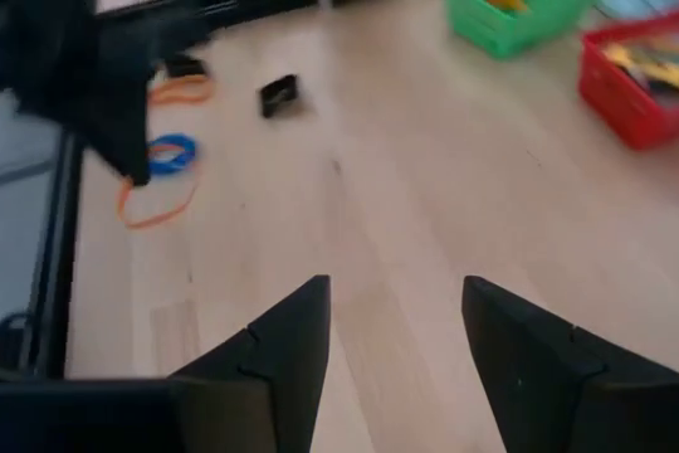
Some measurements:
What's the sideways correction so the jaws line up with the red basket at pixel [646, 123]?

right: 215 mm

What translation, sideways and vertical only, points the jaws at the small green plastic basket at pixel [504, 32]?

right: 128 mm, then up: 93 mm

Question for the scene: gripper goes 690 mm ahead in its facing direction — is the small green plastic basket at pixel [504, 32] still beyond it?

no

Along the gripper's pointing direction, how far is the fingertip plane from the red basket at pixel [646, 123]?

around 235 mm

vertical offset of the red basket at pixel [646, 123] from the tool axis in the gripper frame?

up: 18 mm

